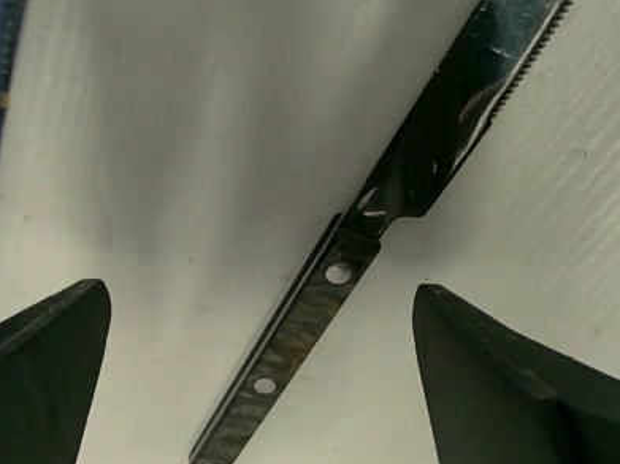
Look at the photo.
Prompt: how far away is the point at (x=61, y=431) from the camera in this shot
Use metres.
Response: 0.117 metres from the camera.

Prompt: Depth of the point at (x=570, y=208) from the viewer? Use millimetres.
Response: The depth is 147 millimetres.

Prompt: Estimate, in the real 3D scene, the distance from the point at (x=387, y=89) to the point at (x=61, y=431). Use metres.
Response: Around 0.094 metres.

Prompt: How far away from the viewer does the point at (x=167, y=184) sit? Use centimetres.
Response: It's 14.2 centimetres away.

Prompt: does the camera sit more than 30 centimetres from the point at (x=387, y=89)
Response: no

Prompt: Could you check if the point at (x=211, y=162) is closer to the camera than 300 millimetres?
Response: yes

